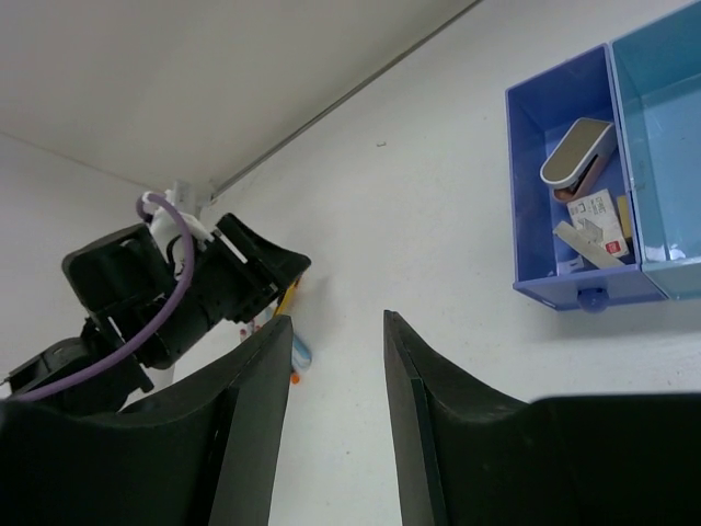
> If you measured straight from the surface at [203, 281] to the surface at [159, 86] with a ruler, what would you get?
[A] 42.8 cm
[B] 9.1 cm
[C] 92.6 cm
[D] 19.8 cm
A
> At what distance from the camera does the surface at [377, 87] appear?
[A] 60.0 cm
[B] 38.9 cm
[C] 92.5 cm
A
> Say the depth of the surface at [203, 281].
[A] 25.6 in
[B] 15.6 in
B
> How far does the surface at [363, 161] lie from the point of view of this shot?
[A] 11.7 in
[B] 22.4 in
B
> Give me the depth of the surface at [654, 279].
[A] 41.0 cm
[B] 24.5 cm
B
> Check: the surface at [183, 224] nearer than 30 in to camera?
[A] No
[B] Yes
B
